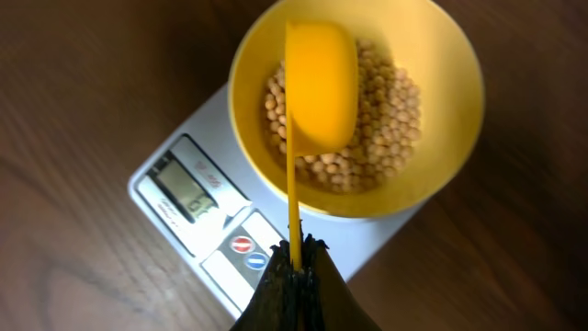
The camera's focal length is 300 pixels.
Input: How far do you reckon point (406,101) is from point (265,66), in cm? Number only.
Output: 8.5
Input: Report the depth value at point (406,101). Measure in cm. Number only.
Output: 17.6
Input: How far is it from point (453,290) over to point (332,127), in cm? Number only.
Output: 16.3
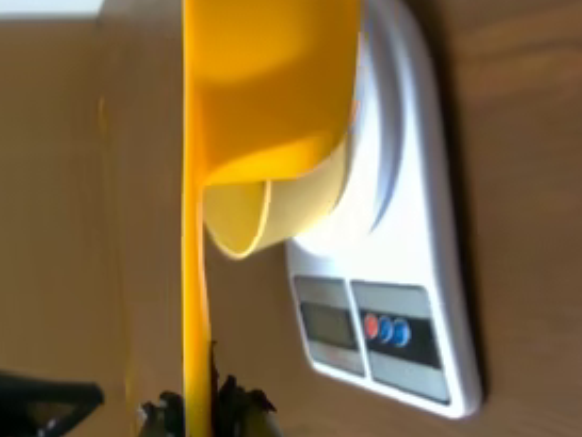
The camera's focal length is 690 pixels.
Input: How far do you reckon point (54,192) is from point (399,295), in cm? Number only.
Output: 85.1
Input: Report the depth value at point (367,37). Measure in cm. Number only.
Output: 31.8
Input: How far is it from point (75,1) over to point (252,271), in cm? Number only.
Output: 67.8
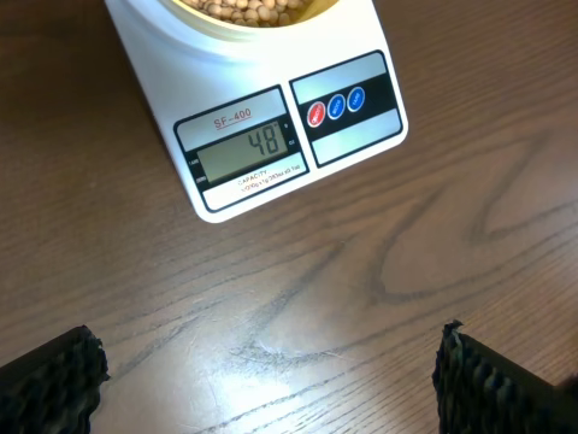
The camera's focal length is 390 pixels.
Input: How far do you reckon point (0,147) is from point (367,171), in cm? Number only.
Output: 22.1
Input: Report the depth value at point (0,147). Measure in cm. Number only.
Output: 20.4
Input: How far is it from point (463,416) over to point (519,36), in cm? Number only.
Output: 31.6
